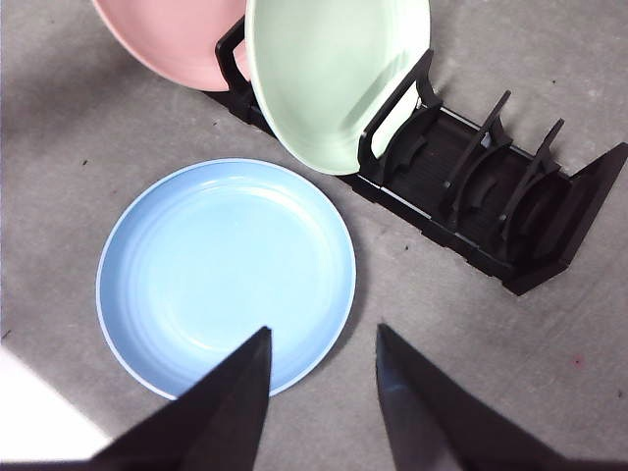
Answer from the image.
Can you tell me the distance from the gripper's fingers to the green plate at column 333, row 79? Reply in plain English.
29.9cm in a straight line.

Relative to my fingertips, how far to the side is the blue plate at column 226, row 274? Reply in plain English.
My estimate is 8.1cm left.

Q: lateral offset of the rack at column 490, row 195 from the end effector's fingertips. Reply in plain English.
Probably 15.0cm right.

How much space is there between your fingertips and the pink plate at column 182, row 34? Reply in plain English.
Something like 36.4cm.

From the tips of the fingers, how far forward along the approach axis is the blue plate at column 226, row 274? Reply in plain English.
That'd be 23.0cm.

How far forward until the jaws are level with the rack at column 490, row 195? Reply in plain English.
Roughly 27.9cm ahead of the tips.

